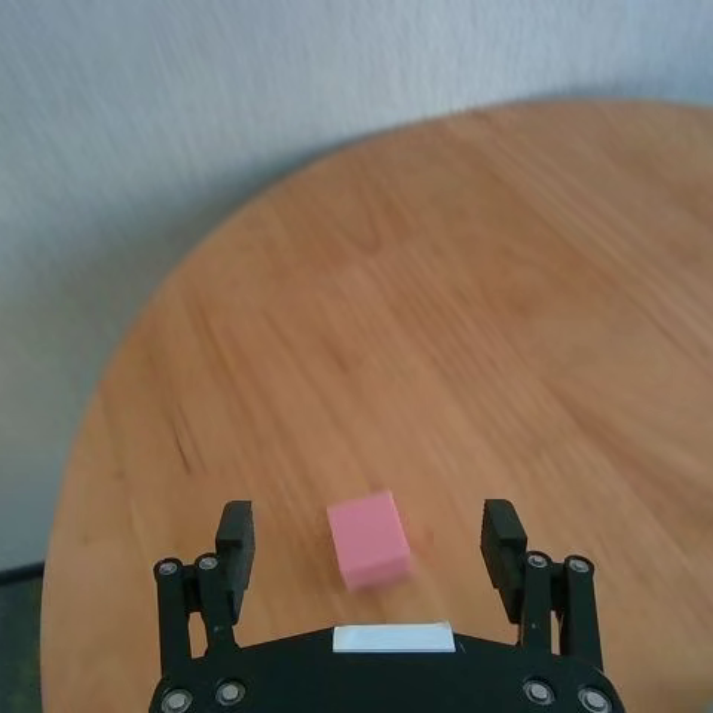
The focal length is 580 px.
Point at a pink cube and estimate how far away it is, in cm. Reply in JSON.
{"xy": [369, 541], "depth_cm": 24.9}
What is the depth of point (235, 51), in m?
0.39
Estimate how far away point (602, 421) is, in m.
0.30
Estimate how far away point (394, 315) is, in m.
0.35
